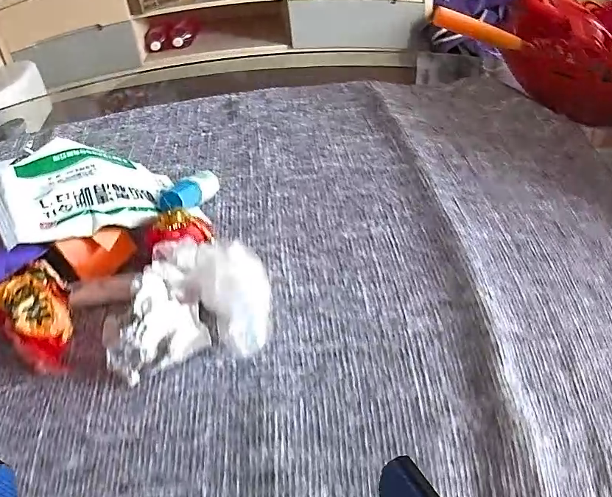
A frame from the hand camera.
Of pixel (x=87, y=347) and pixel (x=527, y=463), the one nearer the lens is pixel (x=527, y=463).
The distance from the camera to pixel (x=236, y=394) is 7.4 in.
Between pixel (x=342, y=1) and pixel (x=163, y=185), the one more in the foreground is pixel (x=163, y=185).
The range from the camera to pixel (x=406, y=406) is 7.3 in.
